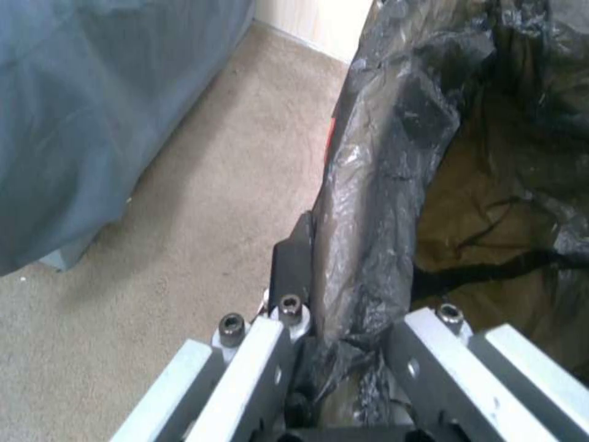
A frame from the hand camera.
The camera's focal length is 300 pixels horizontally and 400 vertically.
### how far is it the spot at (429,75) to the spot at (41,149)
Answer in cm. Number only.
27.1

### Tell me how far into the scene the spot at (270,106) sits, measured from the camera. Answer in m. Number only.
0.704

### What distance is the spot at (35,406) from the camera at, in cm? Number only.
32.9

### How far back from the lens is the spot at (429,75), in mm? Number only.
131

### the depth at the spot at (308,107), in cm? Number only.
74.4

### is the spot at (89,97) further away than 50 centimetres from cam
No.

